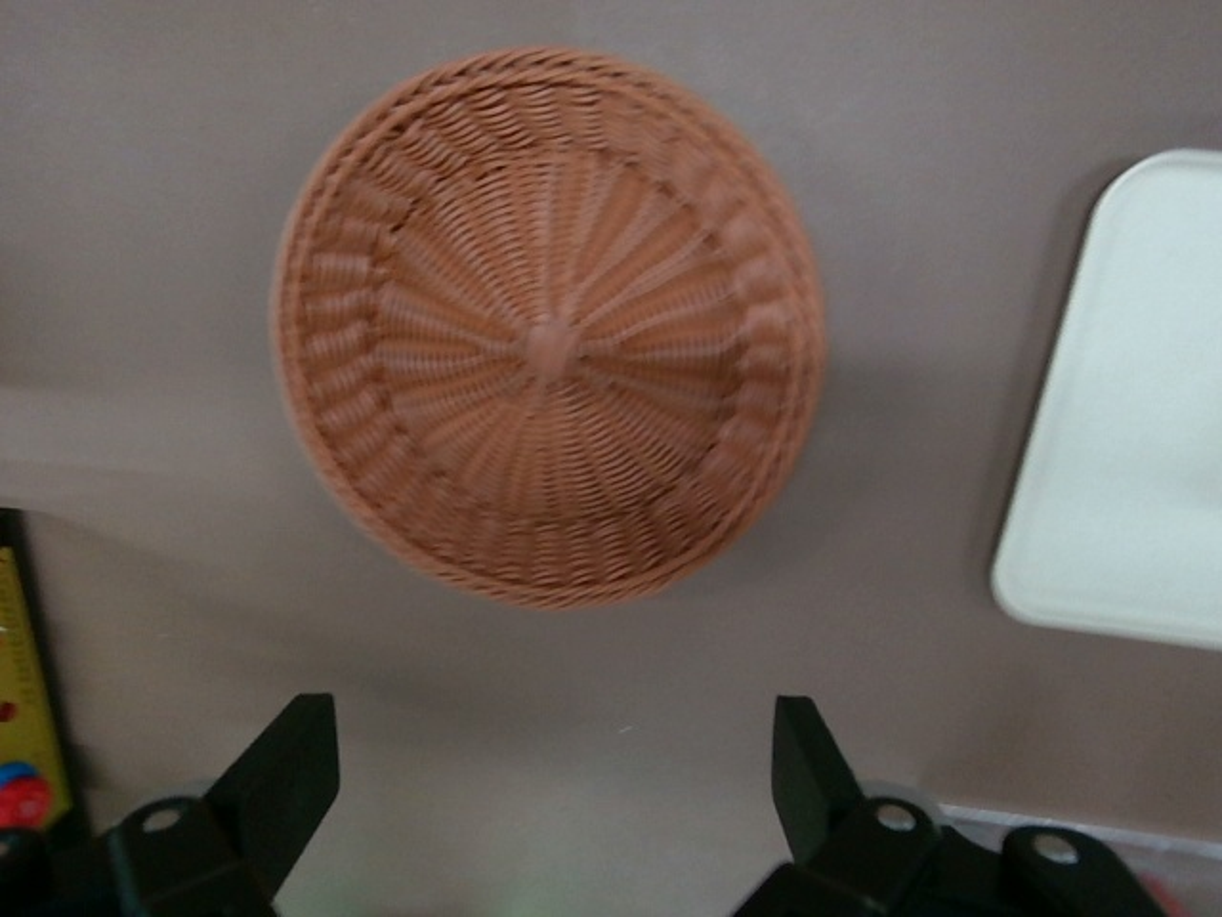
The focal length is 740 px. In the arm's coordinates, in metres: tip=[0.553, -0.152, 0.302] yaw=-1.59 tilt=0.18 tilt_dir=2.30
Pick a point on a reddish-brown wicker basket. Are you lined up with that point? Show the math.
Reddish-brown wicker basket: at (552, 325)
Spot straight below the gripper: (655, 420)
Offset right in the image ≈ -0.059 m
Offset up in the image ≈ 0.055 m
Image right, in the arm's axes = (cos(yaw), sin(yaw)) = (cos(-1.59), sin(-1.59)) = (-0.019, -1.000)
Image up, in the arm's axes = (-sin(yaw), cos(yaw)) = (1.000, -0.019)
Move = offset right × image right + offset up × image up = -0.059 × (-0.019, -1.000) + 0.055 × (1.000, -0.019) = (0.056, 0.058) m
Target = tip + move = (0.553, -0.152) + (0.056, 0.058) = (0.609, -0.094) m
Length of the move = √(0.056² + 0.058²) = 0.081 m
Lined up (within 0.02 m)? 0.081 ≥ 0.02, so no
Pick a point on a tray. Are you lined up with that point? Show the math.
Tray: at (1146, 438)
Spot straight below the gripper: (655, 420)
Offset right in the image ≈ 0.276 m
Offset up in the image ≈ -0.007 m
Image right, in the arm's axes = (cos(yaw), sin(yaw)) = (cos(-1.59), sin(-1.59)) = (-0.019, -1.000)
Image up, in the arm's axes = (-sin(yaw), cos(yaw)) = (1.000, -0.019)
Move = offset right × image right + offset up × image up = 0.276 × (-0.019, -1.000) + (-0.007) × (1.000, -0.019) = (-0.012, -0.276) m
Target = tip + move = (0.553, -0.152) + (-0.012, -0.276) = (0.541, -0.428) m
Length of the move = √((-0.012)² + (-0.276)²) = 0.276 m
Lined up (within 0.02 m)? 0.276 ≥ 0.02, so no
